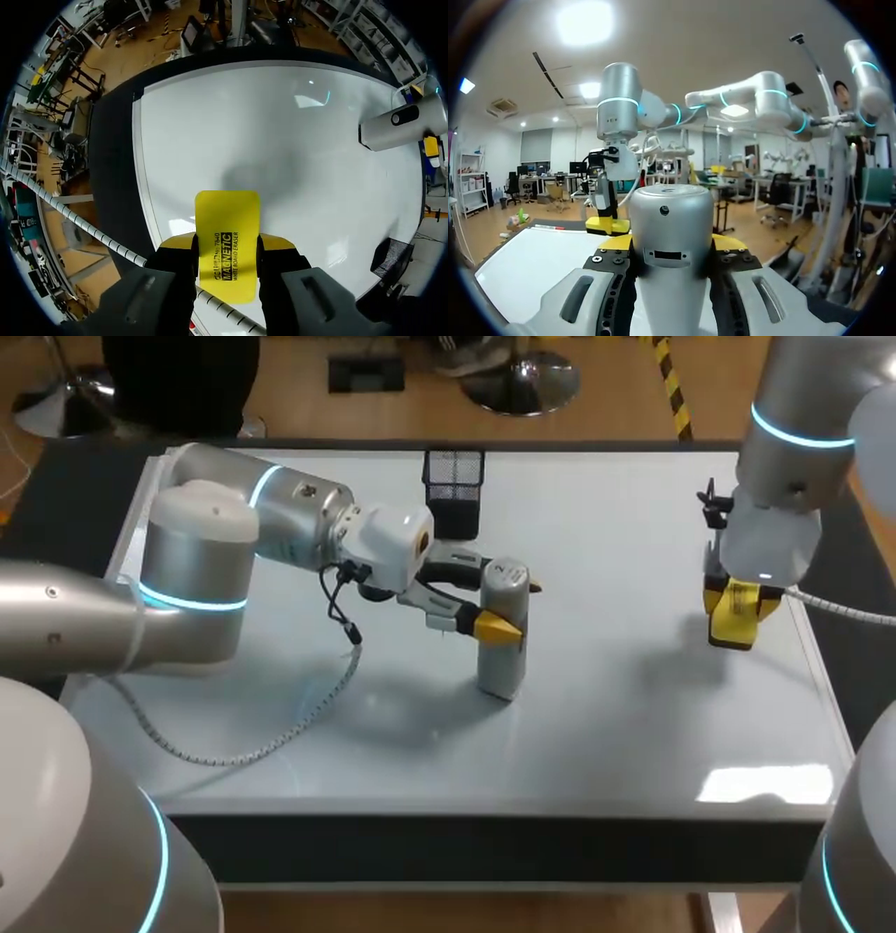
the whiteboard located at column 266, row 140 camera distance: 0.181 metres
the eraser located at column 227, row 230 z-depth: 0.092 metres
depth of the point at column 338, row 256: 0.166 metres
